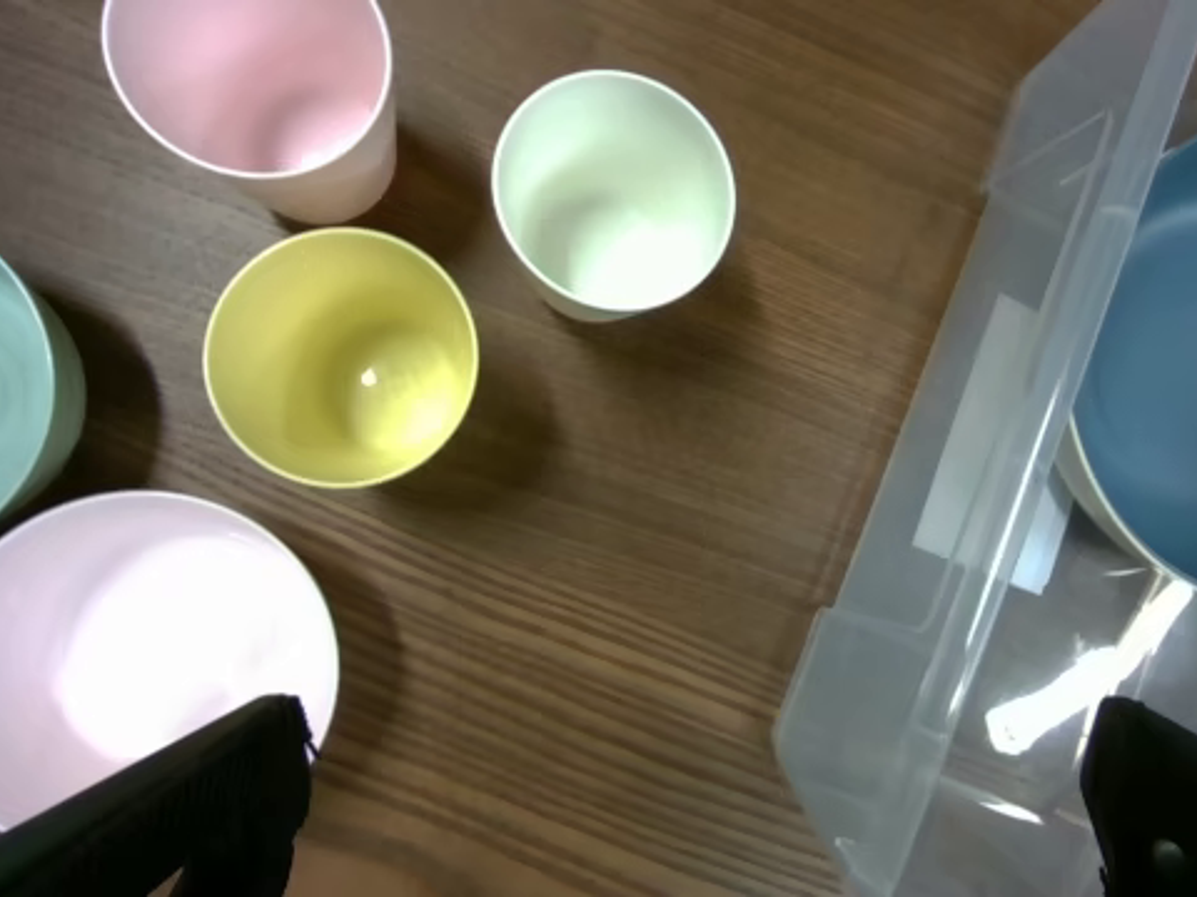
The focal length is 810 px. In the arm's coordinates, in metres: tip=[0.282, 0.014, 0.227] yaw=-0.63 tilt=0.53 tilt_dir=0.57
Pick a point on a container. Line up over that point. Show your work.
Container: pixel (958, 671)
Spot straight below the gripper: (576, 554)
Gap right in the picture ≈ 0.100 m
Gap up in the picture ≈ -0.022 m
Picture right, in the arm's axes = (cos(yaw), sin(yaw)) = (cos(-0.63), sin(-0.63)) = (0.808, -0.589)
Picture up, in the arm's axes = (-sin(yaw), cos(yaw)) = (0.589, 0.808)
Move = gap right × picture right + gap up × picture up = 0.100 × (0.808, -0.589) + (-0.022) × (0.589, 0.808) = (0.068, -0.077) m
Goal = tip + move = (0.282, 0.014) + (0.068, -0.077) = (0.350, -0.063) m
Distance to move = √(0.068² + (-0.077)²) = 0.103 m
Lined up to begin with (within 0.02 m)? 0.103 ≥ 0.02, so no
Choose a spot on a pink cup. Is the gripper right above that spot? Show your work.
Pink cup: pixel (248, 75)
Spot straight below the gripper: (576, 554)
Gap right in the picture ≈ -0.123 m
Gap up in the picture ≈ 0.177 m
Picture right, in the arm's axes = (cos(yaw), sin(yaw)) = (cos(-0.63), sin(-0.63)) = (0.808, -0.589)
Picture up, in the arm's axes = (-sin(yaw), cos(yaw)) = (0.589, 0.808)
Move = gap right × picture right + gap up × picture up = -0.123 × (0.808, -0.589) + 0.177 × (0.589, 0.808) = (0.005, 0.215) m
Goal = tip + move = (0.282, 0.014) + (0.005, 0.215) = (0.287, 0.229) m
Distance to move = √(0.005² + 0.215²) = 0.215 m
Lined up (within 0.02 m)? 0.215 ≥ 0.02, so no
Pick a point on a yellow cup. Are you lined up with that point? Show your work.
Yellow cup: pixel (342, 345)
Spot straight below the gripper: (576, 554)
Gap right in the picture ≈ -0.090 m
Gap up in the picture ≈ 0.081 m
Picture right, in the arm's axes = (cos(yaw), sin(yaw)) = (cos(-0.63), sin(-0.63)) = (0.808, -0.589)
Picture up, in the arm's axes = (-sin(yaw), cos(yaw)) = (0.589, 0.808)
Move = gap right × picture right + gap up × picture up = -0.090 × (0.808, -0.589) + 0.081 × (0.589, 0.808) = (-0.025, 0.118) m
Goal = tip + move = (0.282, 0.014) + (-0.025, 0.118) = (0.257, 0.132) m
Distance to move = √((-0.025)² + 0.118²) = 0.121 m
Lined up (within 0.02 m)? 0.121 ≥ 0.02, so no
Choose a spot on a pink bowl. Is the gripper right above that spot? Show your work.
Pink bowl: pixel (138, 614)
Spot straight below the gripper: (576, 554)
Gap right in the picture ≈ -0.160 m
Gap up in the picture ≈ -0.020 m
Picture right, in the arm's axes = (cos(yaw), sin(yaw)) = (cos(-0.63), sin(-0.63)) = (0.808, -0.589)
Picture up, in the arm's axes = (-sin(yaw), cos(yaw)) = (0.589, 0.808)
Move = gap right × picture right + gap up × picture up = -0.160 × (0.808, -0.589) + (-0.020) × (0.589, 0.808) = (-0.141, 0.078) m
Goal = tip + move = (0.282, 0.014) + (-0.141, 0.078) = (0.141, 0.092) m
Distance to move = √((-0.141)² + 0.078²) = 0.161 m
Lined up (within 0.02 m)? 0.161 ≥ 0.02, so no
